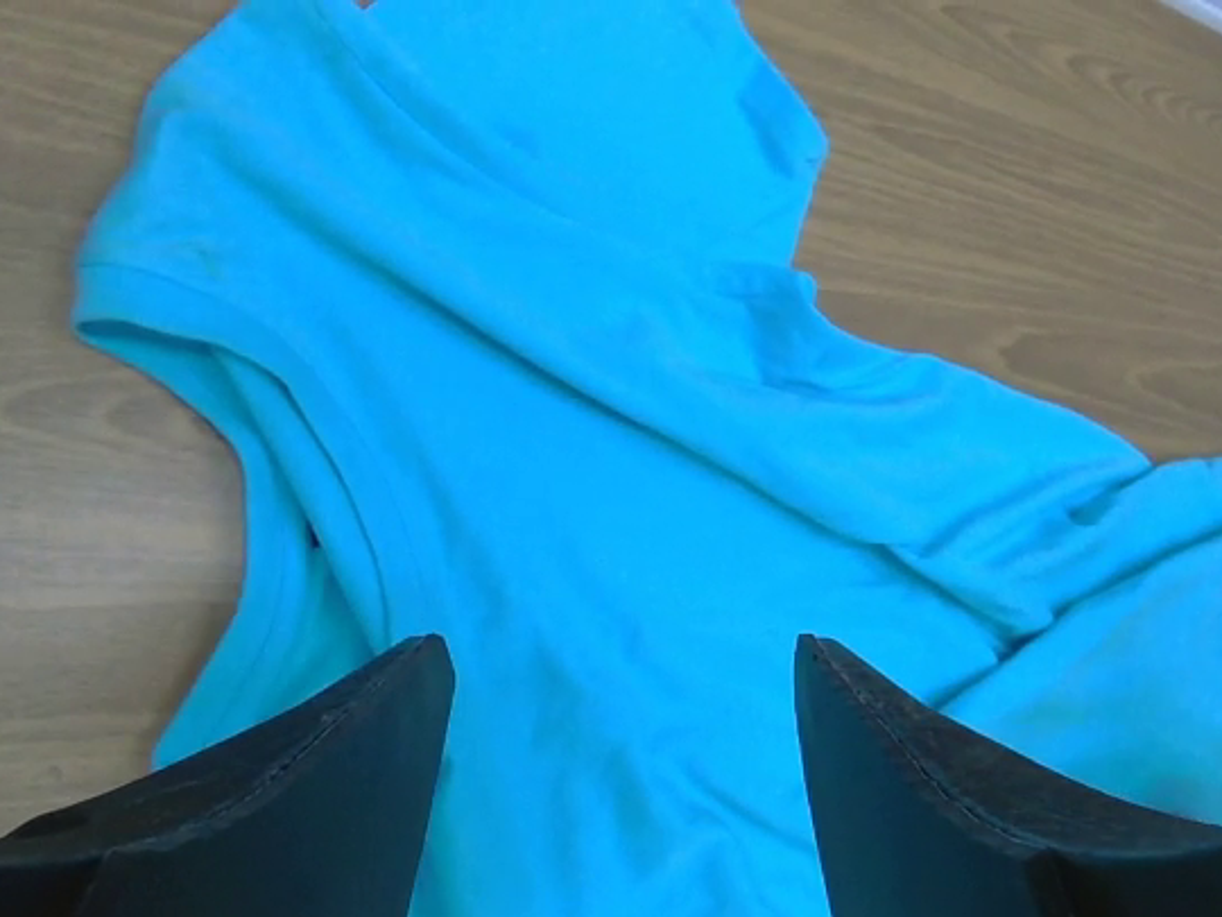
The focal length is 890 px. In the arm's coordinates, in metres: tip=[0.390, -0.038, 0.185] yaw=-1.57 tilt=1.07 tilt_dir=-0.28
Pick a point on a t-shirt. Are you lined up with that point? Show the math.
T-shirt: at (451, 250)
Where the gripper would land if lowered vertically: (417, 656)
Error right in the picture ≈ 0.006 m
Error up in the picture ≈ 0.143 m
Picture right, in the arm's axes = (cos(yaw), sin(yaw)) = (cos(-1.57), sin(-1.57)) = (0.001, -1.000)
Picture up, in the arm's axes = (-sin(yaw), cos(yaw)) = (1.000, 0.001)
Move = error right * picture right + error up * picture up = 0.006 * (0.001, -1.000) + 0.143 * (1.000, 0.001) = (0.143, -0.006) m
Goal = tip + move = (0.390, -0.038) + (0.143, -0.006) = (0.533, -0.044) m
Distance to move = sqrt(0.143^2 + (-0.006)^2) = 0.143 m
Lined up (within 0.02 m)? 0.143 >= 0.02, so no
